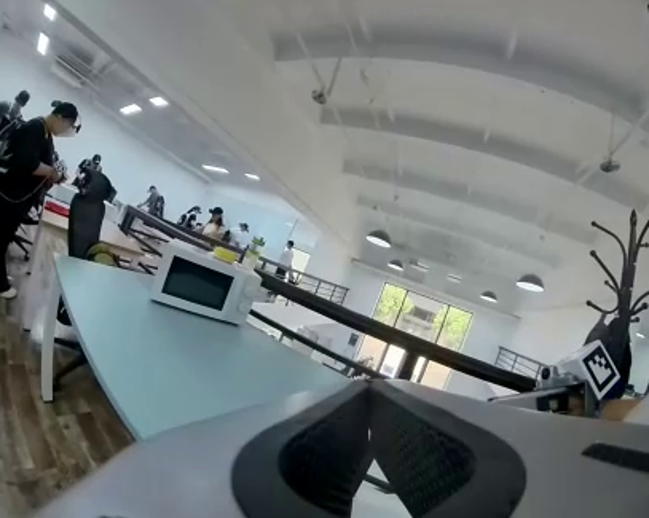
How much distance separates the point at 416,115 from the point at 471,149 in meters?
0.953

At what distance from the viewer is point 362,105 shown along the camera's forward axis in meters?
3.411

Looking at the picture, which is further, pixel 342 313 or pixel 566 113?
pixel 566 113

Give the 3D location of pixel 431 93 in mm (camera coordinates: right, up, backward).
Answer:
(1318, 2190, -2600)

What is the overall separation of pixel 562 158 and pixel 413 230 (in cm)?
419.3

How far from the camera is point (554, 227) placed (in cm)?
336.3

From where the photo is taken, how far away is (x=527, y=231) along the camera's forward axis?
4.028 meters

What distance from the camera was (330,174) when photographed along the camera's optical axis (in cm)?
529.4

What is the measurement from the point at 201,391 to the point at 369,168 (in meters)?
5.319

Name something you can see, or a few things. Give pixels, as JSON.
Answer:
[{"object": "dark coat stand", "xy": [629, 281]}]

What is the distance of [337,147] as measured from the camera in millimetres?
4812

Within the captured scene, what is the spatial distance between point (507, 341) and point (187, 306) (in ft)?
26.382

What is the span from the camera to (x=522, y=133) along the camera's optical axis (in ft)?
7.680

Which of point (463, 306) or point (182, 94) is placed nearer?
point (182, 94)

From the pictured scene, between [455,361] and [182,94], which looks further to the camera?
[182,94]

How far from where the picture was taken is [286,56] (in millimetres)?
2655

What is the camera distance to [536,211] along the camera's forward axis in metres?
3.554

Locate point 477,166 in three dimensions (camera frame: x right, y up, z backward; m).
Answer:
(2.506, 1.585, -3.403)
